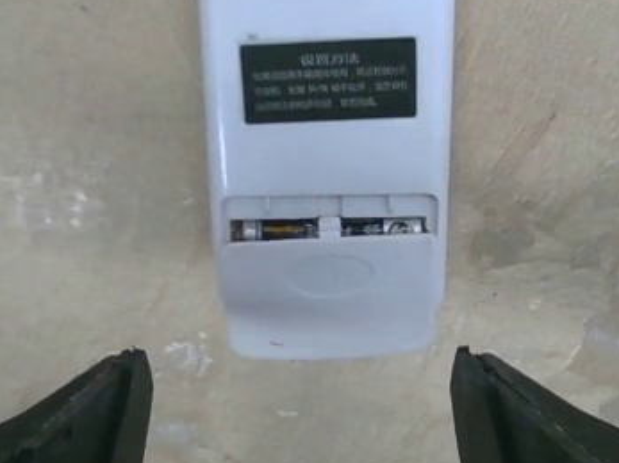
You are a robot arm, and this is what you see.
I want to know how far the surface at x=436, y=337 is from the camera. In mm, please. 204
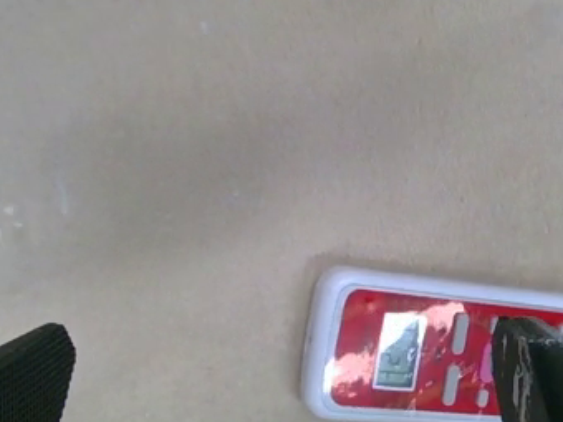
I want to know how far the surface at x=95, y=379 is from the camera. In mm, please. 246
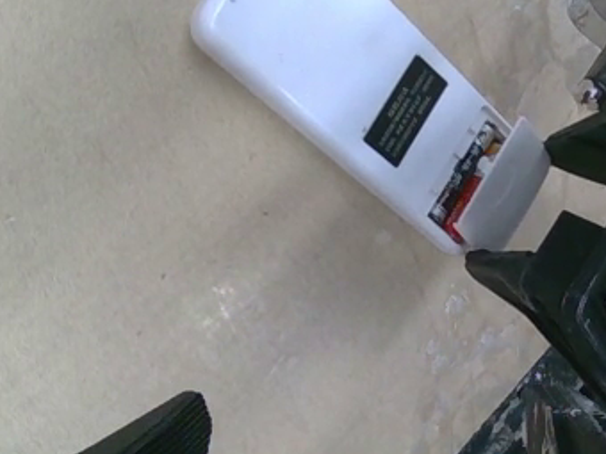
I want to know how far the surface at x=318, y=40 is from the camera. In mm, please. 252
